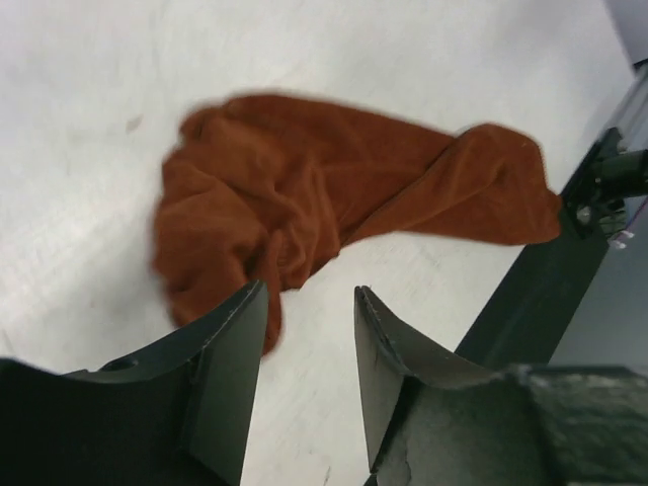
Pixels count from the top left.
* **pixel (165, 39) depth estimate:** 286 millimetres.
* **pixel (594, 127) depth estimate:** 581 millimetres.
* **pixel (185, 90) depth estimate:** 292 millimetres.
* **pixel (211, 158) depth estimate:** 271 millimetres.
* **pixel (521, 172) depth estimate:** 469 millimetres.
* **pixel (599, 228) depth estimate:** 569 millimetres.
